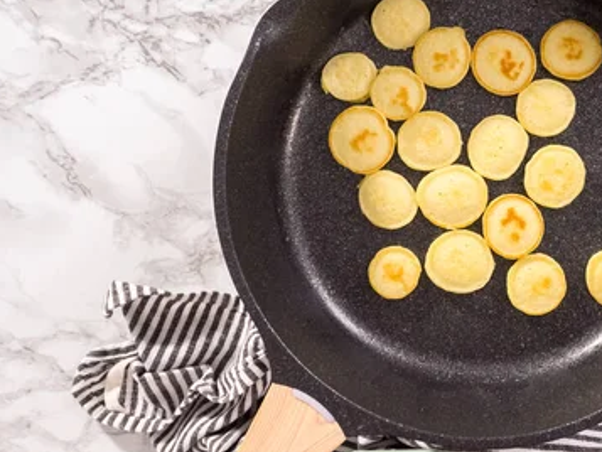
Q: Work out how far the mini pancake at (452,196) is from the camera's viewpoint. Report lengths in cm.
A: 86.0 centimeters
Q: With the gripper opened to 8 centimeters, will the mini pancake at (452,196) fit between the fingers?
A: yes
